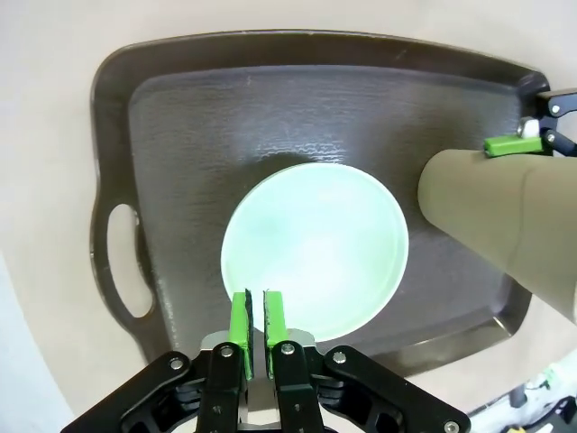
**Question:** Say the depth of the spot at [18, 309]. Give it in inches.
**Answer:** 8.7 inches

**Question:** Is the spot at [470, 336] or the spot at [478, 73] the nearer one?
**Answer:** the spot at [478, 73]

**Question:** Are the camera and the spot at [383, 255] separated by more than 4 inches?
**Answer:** yep

